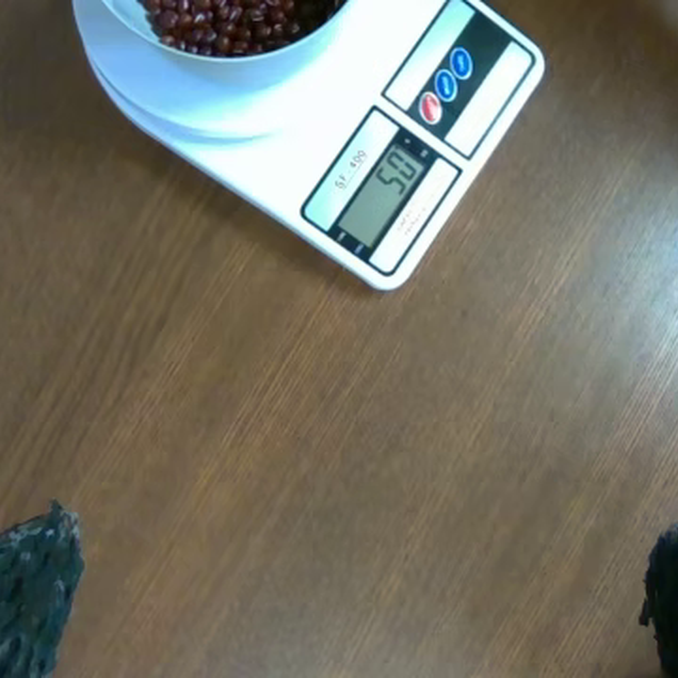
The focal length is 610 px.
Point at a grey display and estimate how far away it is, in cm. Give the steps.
Position in the image: (396, 176)
Edges: (355, 236), (409, 154)
Size in the image = √((409 − 355)² + (236 − 154)²) = 98 px
Actual size ≈ 5.0 cm
Distance = focal length × actual size / size in the image = 610 × 5.0 / 98 = 31.1 cm
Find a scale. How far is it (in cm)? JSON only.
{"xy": [349, 147], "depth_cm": 30.4}
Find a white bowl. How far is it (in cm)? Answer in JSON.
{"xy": [266, 68], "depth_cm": 25.3}
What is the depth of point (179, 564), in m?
0.306
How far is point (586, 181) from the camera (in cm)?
33.2
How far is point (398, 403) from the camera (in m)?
0.318
